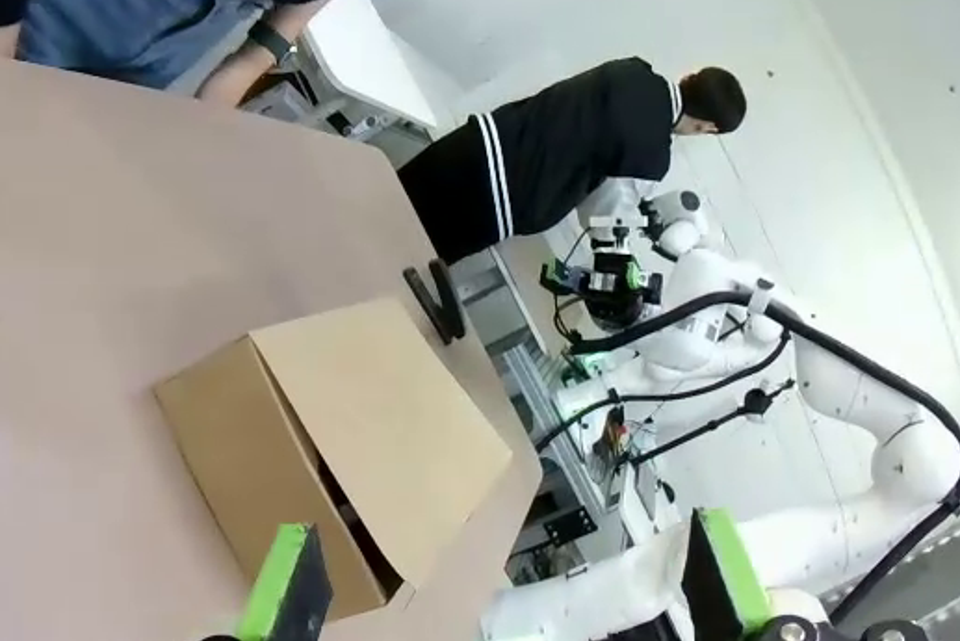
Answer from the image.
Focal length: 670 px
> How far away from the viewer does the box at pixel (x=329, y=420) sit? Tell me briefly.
Somewhere near 40.9 cm.
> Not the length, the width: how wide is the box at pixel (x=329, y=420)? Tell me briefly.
Maybe 18.7 cm.
